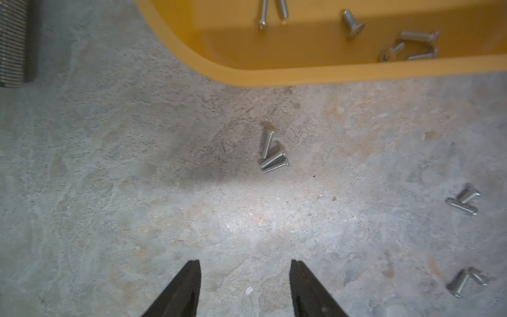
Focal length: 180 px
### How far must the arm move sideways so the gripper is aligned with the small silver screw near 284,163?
3.0cm right

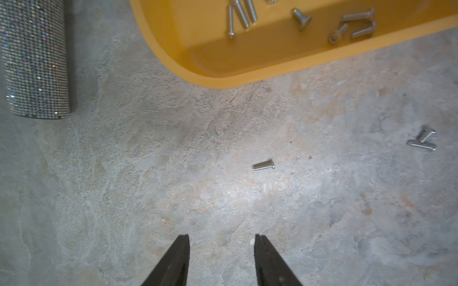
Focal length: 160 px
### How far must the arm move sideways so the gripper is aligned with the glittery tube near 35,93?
15.7cm left

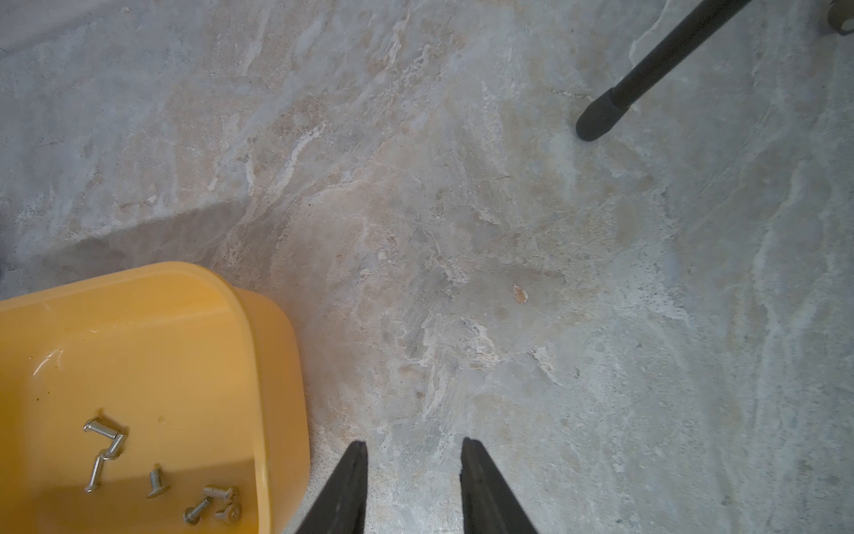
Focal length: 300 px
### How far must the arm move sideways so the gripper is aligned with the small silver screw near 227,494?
12.7cm left

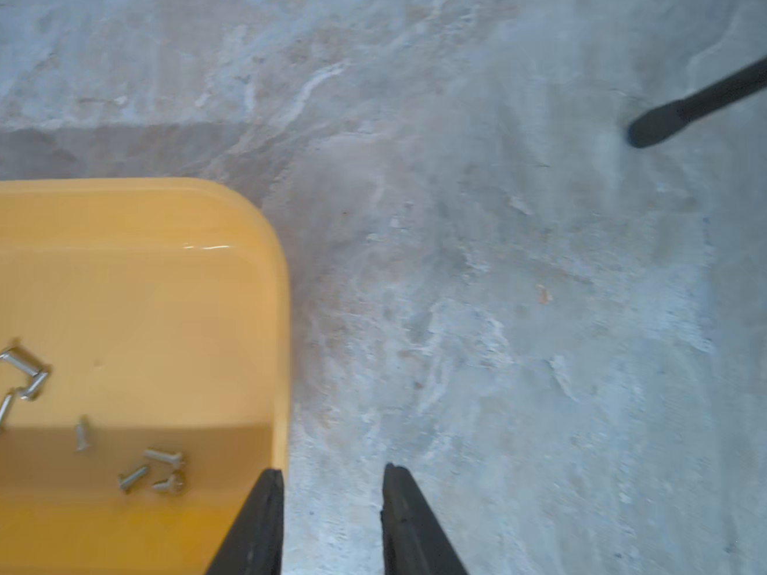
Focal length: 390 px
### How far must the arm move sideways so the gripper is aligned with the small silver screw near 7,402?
19.4cm left

